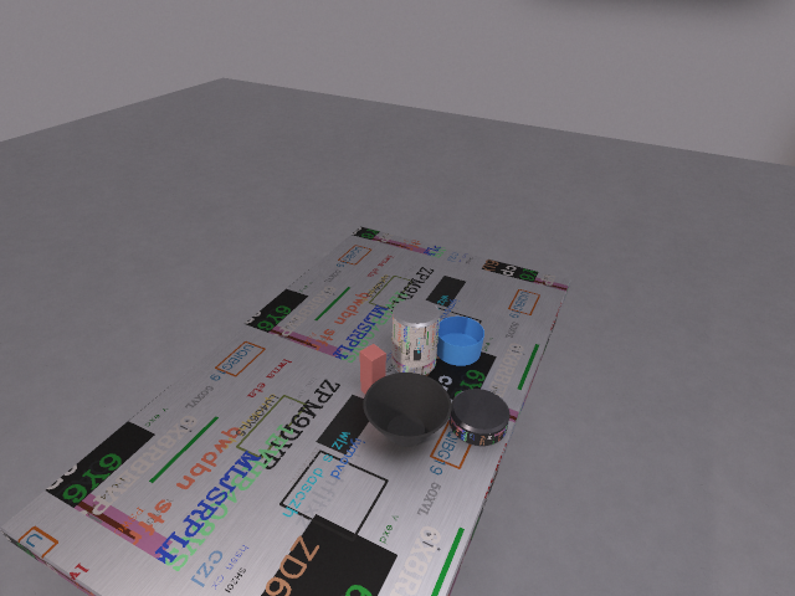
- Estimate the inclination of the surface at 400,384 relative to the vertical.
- 29 degrees
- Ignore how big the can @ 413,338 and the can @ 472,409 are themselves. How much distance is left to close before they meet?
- 8.0 cm
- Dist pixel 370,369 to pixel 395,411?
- 7.2 cm
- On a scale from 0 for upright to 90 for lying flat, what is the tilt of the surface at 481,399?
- 90 degrees
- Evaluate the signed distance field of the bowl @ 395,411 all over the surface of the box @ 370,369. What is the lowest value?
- 1.7 cm
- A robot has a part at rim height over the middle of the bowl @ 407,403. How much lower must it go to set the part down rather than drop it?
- 5.3 cm
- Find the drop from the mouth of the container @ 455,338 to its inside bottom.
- 3.6 cm
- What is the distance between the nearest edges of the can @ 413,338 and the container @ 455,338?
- 0.7 cm
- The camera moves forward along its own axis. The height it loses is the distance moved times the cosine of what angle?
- 54 degrees
